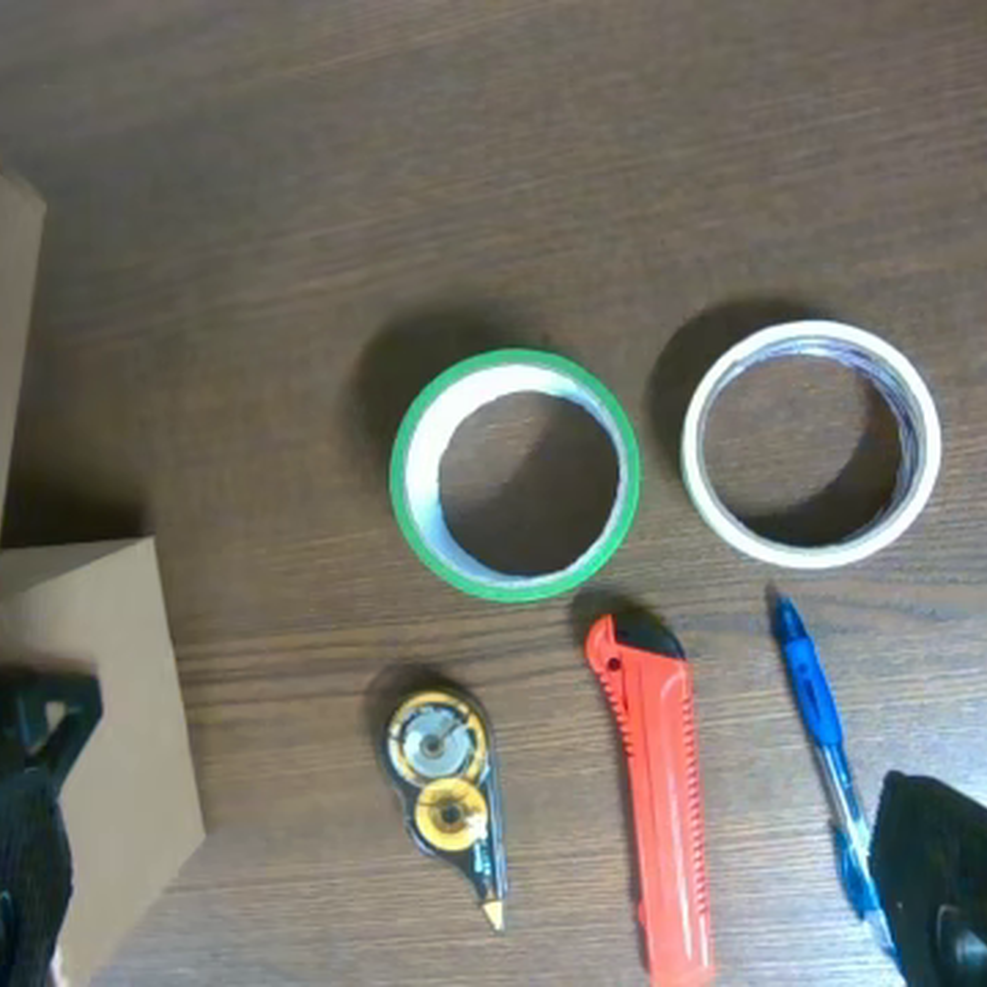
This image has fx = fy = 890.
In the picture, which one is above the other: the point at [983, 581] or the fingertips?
The point at [983, 581]
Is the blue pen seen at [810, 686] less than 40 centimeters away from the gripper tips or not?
Yes
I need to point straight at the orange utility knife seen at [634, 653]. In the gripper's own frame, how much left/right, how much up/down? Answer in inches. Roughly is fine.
2 inches right and 5 inches down
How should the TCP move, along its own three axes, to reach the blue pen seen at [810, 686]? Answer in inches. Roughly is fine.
5 inches right, 5 inches down and 8 inches forward
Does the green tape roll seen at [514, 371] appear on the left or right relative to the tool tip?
Right
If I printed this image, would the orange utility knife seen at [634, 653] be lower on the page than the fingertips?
No
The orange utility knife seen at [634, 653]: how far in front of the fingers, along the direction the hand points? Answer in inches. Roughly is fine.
~8 inches
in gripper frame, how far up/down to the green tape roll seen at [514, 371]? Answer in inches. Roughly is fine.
1 inch down
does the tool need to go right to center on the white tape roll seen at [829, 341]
Yes
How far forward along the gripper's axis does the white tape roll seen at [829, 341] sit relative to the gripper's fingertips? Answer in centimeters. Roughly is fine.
~25 centimeters
